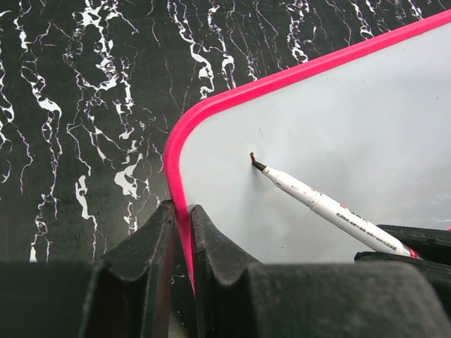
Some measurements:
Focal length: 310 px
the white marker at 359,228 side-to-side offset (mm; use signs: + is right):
85
